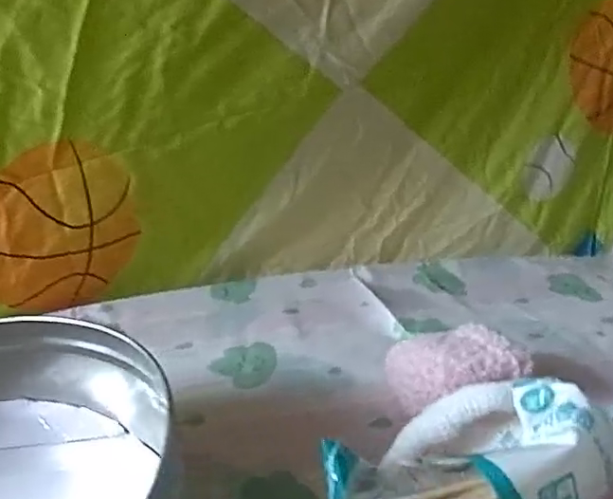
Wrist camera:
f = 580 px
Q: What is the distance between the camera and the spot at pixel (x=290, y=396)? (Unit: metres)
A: Around 0.318 m.
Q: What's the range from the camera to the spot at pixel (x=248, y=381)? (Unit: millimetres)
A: Somewhere near 339 mm.
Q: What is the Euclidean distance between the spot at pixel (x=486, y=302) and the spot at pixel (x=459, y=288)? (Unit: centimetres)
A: The distance is about 3.3 cm.
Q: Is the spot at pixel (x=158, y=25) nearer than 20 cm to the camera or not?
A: no
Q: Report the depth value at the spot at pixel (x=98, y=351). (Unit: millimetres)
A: That's 261 mm.
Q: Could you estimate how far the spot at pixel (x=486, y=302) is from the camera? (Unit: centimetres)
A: Roughly 45.3 cm from the viewpoint.
